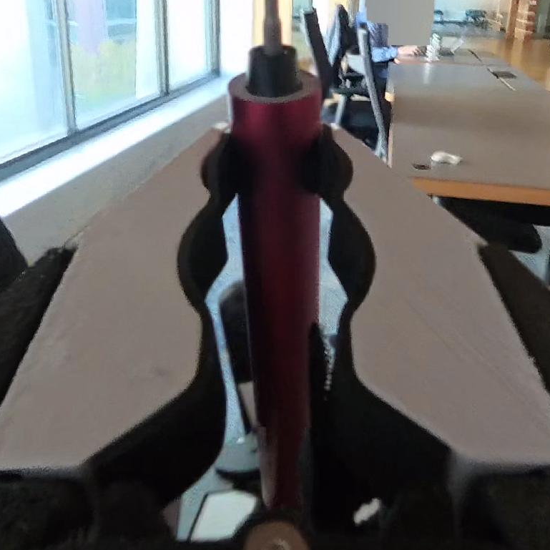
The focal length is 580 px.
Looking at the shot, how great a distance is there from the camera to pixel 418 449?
0.069 m

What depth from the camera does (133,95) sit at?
348.0 cm

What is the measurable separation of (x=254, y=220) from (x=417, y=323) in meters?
0.063

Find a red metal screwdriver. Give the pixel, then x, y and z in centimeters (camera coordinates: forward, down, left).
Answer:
(277, 282), at (14.6, 0.0, 0.0)

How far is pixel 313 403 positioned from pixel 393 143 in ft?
4.056

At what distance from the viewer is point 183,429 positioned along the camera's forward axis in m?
0.074

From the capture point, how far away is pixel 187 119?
3546 millimetres

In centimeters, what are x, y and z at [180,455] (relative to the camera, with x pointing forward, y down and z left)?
(7.6, 2.2, 1.2)

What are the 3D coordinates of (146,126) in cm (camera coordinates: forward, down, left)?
(317.9, -85.9, 73.3)

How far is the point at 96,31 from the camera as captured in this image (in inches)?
116.73

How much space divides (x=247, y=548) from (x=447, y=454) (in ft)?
0.081

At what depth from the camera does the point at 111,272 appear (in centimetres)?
9.0

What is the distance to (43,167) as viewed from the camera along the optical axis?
2481 millimetres

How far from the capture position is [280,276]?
5.73 inches
